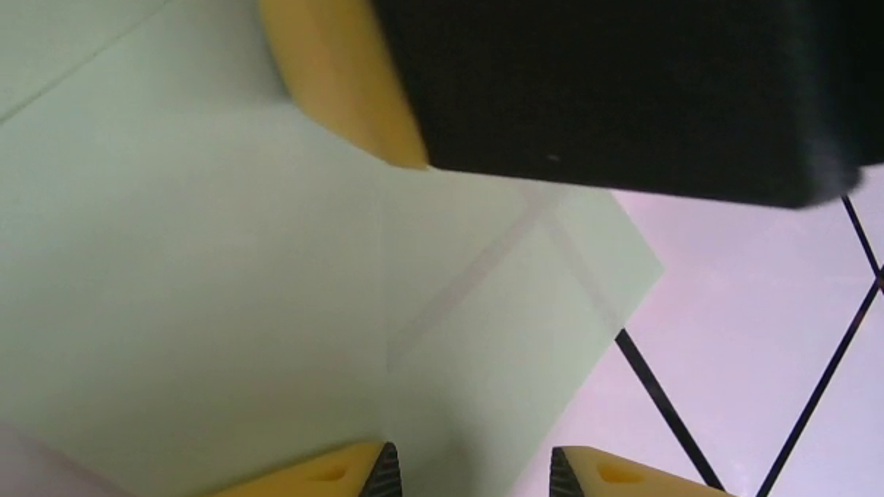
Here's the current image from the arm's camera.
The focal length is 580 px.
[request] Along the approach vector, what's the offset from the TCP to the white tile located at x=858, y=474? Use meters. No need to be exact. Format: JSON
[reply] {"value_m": 0.06}
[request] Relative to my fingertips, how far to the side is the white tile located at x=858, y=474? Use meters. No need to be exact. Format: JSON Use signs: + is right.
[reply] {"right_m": 0.12}
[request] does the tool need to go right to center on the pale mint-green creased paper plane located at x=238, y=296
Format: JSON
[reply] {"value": false}
